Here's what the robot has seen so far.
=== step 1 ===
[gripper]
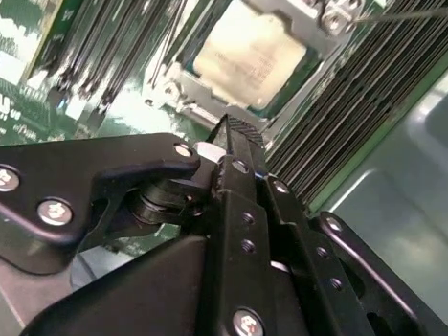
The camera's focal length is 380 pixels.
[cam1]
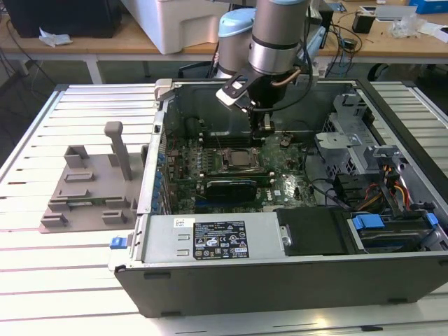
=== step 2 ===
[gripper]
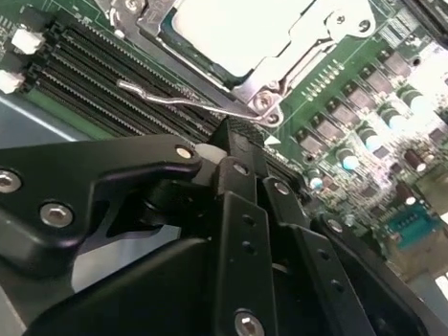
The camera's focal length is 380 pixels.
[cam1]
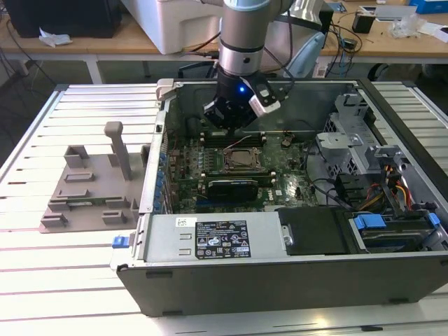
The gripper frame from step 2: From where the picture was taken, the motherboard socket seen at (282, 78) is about 17 cm away.
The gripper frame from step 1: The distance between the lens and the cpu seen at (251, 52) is 18 cm.
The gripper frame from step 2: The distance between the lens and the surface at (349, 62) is 17 cm.
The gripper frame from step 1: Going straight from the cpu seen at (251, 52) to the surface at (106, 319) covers 15 cm.
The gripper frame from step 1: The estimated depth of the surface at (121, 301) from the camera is 7 cm.
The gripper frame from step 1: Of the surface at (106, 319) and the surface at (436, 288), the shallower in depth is the surface at (106, 319).
